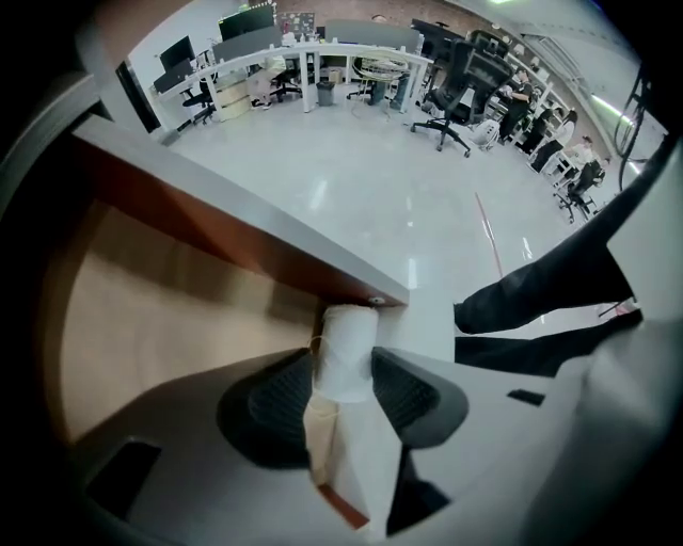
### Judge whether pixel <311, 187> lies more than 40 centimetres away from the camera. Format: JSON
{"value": true}

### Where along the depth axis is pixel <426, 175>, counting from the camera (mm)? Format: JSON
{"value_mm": 1002}

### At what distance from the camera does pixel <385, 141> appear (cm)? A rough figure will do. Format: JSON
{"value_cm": 114}

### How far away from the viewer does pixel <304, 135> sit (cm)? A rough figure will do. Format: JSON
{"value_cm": 111}

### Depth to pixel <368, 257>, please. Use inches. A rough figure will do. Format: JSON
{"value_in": 29}

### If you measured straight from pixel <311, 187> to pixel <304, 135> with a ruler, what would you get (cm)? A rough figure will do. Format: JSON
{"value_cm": 72}

